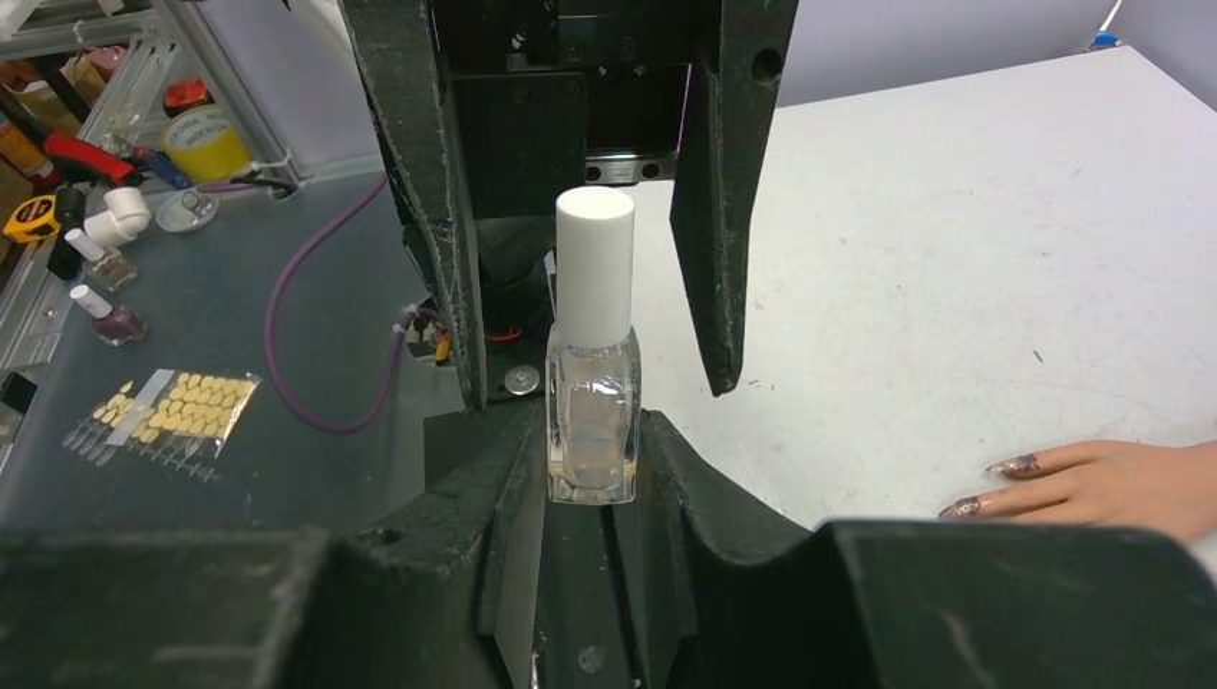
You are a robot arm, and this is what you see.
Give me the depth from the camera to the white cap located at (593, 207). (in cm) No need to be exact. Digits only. 12
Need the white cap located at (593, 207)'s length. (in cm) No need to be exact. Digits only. 3
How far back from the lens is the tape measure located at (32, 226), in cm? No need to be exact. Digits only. 70
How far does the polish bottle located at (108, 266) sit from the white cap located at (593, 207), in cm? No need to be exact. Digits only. 73
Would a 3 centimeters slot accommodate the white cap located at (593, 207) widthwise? yes
